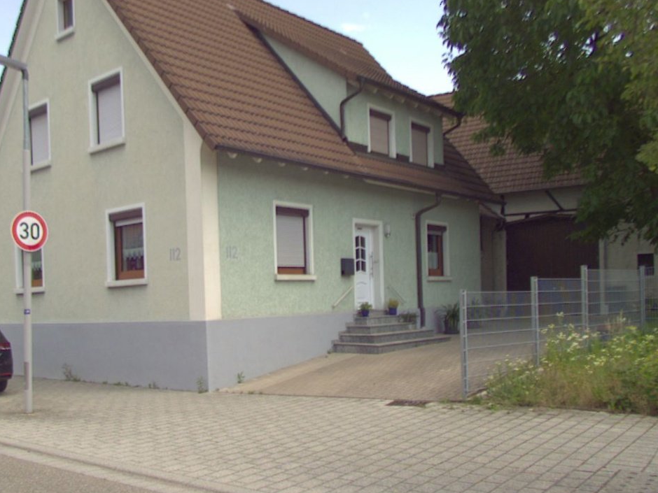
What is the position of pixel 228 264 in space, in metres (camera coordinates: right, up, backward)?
(-1.85, -0.31, -12.73)

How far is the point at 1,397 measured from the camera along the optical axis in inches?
457

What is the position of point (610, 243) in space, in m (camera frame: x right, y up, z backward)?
(10.59, 0.02, -28.85)

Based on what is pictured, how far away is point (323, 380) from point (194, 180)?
4.15m

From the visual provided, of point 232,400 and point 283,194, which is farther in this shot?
point 283,194

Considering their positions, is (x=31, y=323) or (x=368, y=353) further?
(x=31, y=323)

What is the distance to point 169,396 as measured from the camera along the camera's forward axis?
1121cm

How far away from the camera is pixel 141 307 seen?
43.3 feet

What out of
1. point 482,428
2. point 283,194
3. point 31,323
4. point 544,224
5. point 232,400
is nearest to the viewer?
point 482,428

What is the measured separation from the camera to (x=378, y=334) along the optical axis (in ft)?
48.8

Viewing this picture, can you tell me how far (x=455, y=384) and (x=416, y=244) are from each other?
7425 millimetres

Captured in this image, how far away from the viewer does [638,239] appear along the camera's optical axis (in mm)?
28387

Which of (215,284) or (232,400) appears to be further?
(215,284)

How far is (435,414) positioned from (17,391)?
800 cm

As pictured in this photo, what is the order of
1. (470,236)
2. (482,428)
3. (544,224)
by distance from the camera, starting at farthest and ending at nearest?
1. (544,224)
2. (470,236)
3. (482,428)

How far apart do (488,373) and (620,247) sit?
18973mm

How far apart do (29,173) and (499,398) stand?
11594 mm

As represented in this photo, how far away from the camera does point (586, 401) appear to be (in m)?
9.58

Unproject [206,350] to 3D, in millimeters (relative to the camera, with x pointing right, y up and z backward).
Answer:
(-2158, -1780, -12067)

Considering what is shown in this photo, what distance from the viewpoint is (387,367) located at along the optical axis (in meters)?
13.0

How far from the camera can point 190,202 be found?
12441 mm

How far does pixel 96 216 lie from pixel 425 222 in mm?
8694

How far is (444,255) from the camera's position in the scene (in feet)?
64.9
